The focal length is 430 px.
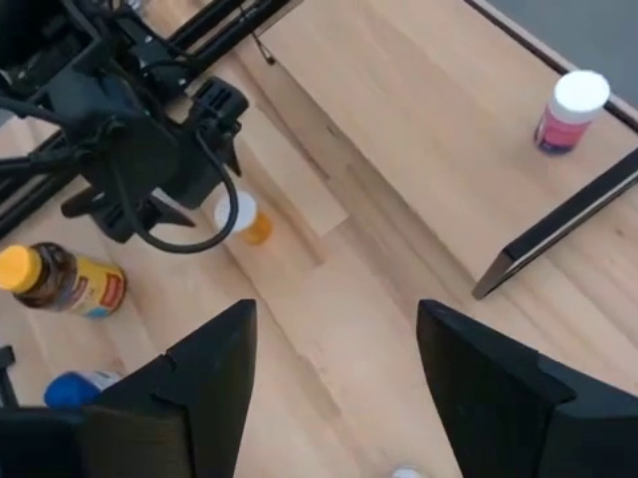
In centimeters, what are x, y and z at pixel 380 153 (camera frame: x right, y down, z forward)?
(6.4, -9.0, 45.8)

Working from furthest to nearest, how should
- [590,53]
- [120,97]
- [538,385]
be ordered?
1. [590,53]
2. [120,97]
3. [538,385]

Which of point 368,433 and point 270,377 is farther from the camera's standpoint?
point 270,377

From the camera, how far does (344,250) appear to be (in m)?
0.48

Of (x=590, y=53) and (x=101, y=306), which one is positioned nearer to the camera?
(x=101, y=306)

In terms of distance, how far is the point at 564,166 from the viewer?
1.343ft

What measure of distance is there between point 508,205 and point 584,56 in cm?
128.3

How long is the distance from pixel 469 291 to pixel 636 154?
0.21 meters

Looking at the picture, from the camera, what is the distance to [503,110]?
43.9 cm

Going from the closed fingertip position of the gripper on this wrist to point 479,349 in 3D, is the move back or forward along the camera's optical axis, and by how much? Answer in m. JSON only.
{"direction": "back", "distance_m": 0.032}

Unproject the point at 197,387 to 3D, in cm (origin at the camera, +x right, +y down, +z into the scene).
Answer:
(-1.8, 2.2, 6.3)

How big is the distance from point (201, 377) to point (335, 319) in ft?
1.33

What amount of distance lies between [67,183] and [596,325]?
672mm

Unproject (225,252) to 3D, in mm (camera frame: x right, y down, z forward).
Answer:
(-113, 17, 517)

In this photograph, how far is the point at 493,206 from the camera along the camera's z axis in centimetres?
41.4

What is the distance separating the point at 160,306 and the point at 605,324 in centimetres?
47.1

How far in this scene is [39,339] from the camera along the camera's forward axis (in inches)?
21.44

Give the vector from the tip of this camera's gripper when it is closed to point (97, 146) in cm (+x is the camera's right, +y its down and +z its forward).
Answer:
(-14.1, -7.6, 14.8)

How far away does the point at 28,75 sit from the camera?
10.48 inches

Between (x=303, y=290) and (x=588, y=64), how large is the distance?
1.37 m

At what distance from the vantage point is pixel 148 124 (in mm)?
269

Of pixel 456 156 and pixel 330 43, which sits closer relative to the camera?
pixel 456 156

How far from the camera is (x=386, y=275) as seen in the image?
0.47 meters

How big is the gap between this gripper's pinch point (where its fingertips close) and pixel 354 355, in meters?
0.35

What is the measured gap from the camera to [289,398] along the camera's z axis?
45.1cm

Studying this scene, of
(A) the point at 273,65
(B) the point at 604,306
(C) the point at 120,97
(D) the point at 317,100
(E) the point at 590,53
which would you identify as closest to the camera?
(C) the point at 120,97

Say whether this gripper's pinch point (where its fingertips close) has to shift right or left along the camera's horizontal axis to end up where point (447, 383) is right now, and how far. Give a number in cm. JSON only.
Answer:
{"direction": "right", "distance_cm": 2.1}
